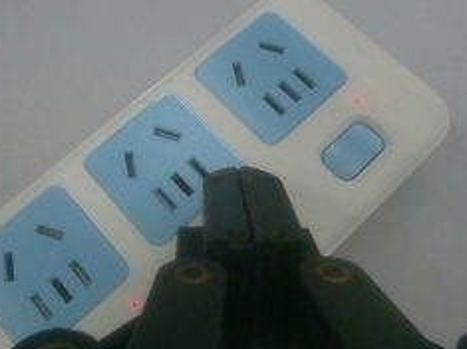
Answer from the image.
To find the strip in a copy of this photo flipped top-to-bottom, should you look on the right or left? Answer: left
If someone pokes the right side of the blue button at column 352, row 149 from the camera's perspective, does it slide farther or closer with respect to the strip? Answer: closer
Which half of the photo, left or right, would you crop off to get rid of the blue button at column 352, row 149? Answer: right
